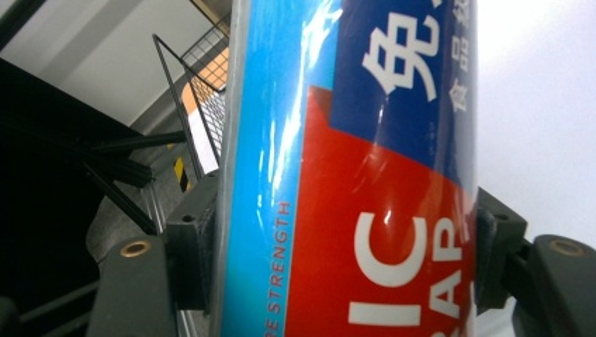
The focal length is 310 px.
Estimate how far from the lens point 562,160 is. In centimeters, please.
approximately 23 centimeters
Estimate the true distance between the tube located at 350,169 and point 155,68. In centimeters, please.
approximately 148 centimeters
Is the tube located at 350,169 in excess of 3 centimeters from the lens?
yep
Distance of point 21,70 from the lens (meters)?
approximately 1.02 meters
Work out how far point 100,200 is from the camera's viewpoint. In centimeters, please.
approximately 134 centimeters
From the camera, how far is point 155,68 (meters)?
approximately 1.32 meters
